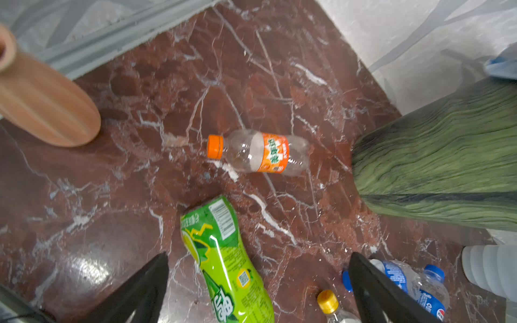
To slide the orange-label bottle seen at <275, 158> until it touches the tan vase, which way, left or right, must the orange-label bottle seen at <275, 158> be pushed as seen in the image?
Answer:
left
Which direction, left or right, in the camera's frame, would you tell someone to slide the gripper so it sits level with the tan vase side to side?
Answer:
left
